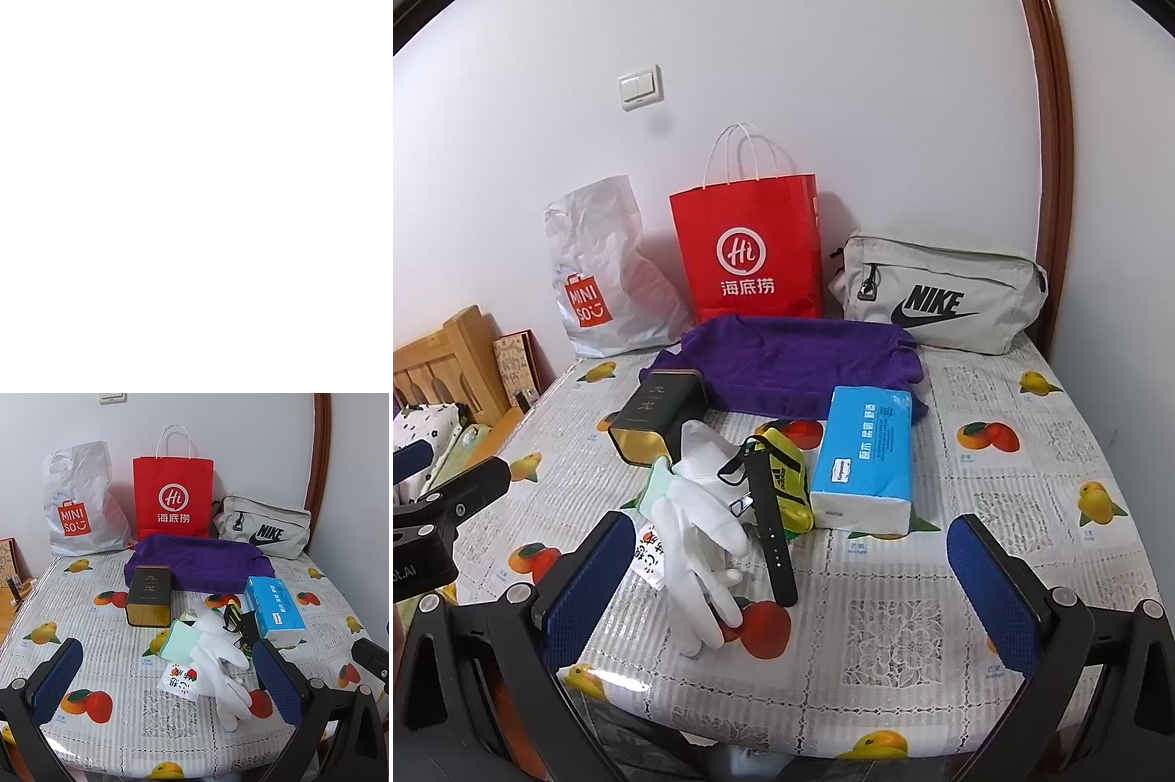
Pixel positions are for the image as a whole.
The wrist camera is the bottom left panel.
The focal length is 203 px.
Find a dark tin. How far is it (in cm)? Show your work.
Location: (150, 597)
Edges: (127, 597), (171, 597)
Apparent span = 171 − 127 = 44 px
Actual span ≈ 7.9 cm
Distance = focal length × actual span ÷ apparent span = 203 × 7.9 ÷ 44 = 36.4 cm
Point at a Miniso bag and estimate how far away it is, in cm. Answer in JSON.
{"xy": [79, 501], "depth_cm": 45.1}
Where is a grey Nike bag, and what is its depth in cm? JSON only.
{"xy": [263, 528], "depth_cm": 57.6}
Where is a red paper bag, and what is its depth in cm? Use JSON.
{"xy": [172, 495], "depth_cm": 54.5}
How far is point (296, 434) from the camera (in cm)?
51.9
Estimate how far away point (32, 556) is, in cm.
73.4
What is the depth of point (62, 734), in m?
0.202
